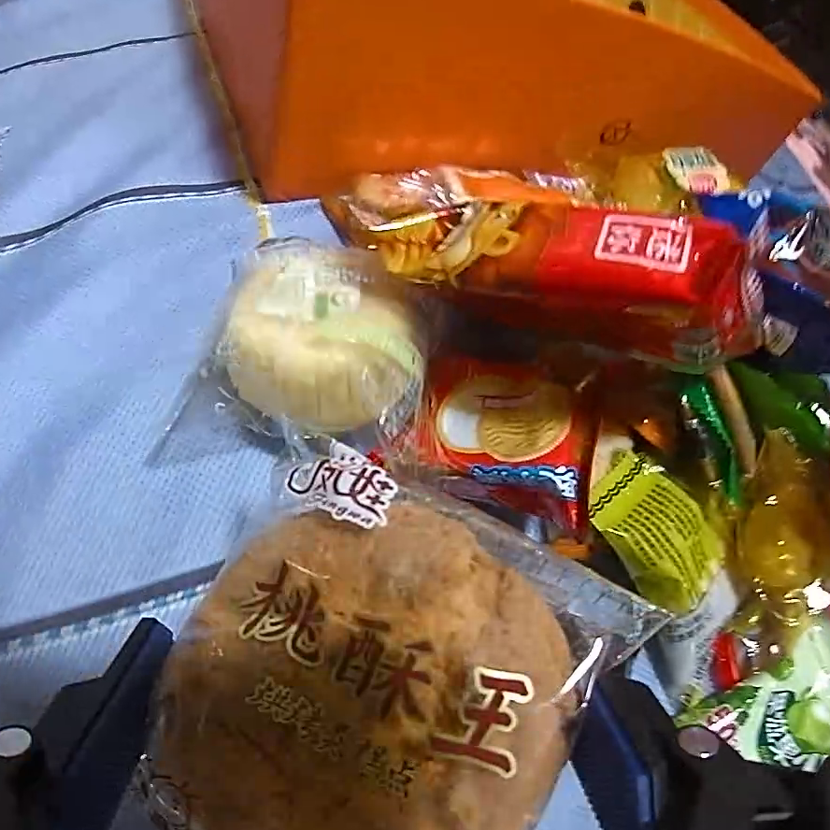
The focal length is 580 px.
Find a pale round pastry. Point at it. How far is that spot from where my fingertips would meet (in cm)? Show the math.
Where the fingertips would meet: pixel (352, 631), depth ≈ 13.1 cm
Pale round pastry: pixel (319, 355), depth ≈ 15.5 cm
Forward = object depth - fingertip depth = 15.5 - 13.1 = 2.4 cm
Right of the fingertips ≈ -0.9 cm
Down from the fingertips ≈ -6.9 cm
Straight-line distance = √(forward² + right² + down²) = √(2.4² + (-0.9)² + (-6.9)²) = 7.4 cm
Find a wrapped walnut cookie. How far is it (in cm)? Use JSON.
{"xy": [360, 705], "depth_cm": 8.8}
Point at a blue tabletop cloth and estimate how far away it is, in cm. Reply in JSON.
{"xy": [33, 330], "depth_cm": 18.4}
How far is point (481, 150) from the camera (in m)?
0.22
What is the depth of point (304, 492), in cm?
11.4
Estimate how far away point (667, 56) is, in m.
0.17
